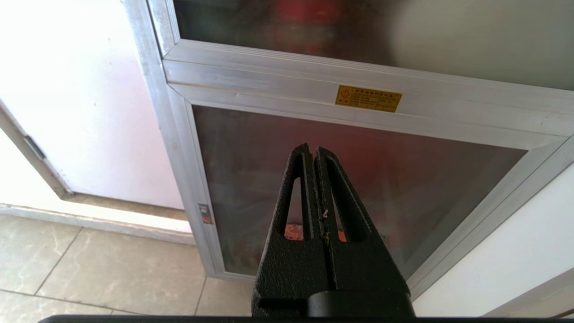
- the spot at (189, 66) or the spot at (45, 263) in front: The spot at (189, 66)
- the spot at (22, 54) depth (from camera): 69.9 cm
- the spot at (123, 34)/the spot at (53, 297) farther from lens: The spot at (53, 297)
